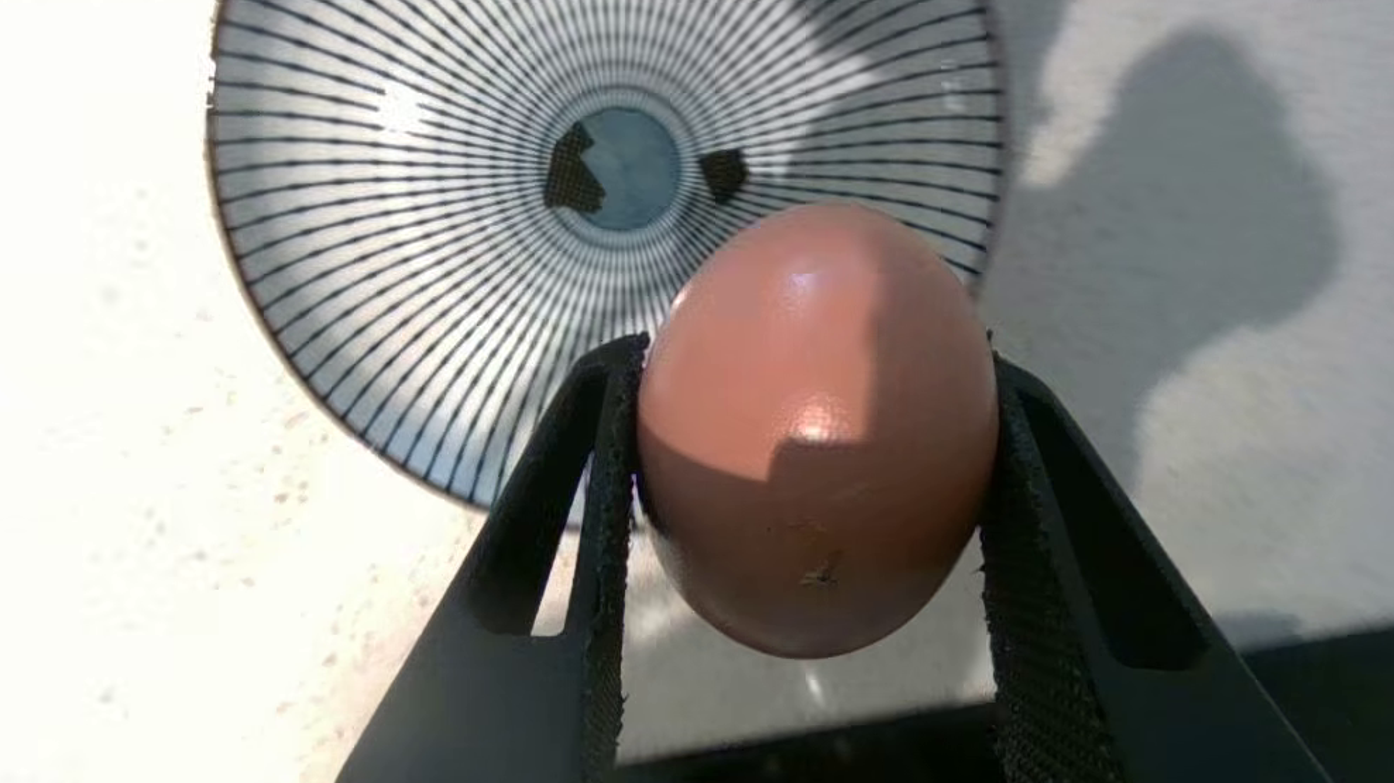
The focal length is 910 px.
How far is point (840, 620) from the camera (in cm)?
10.3
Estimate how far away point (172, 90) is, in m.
0.212
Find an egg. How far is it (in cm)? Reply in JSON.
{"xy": [817, 429], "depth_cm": 9.1}
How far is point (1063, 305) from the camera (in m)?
0.269
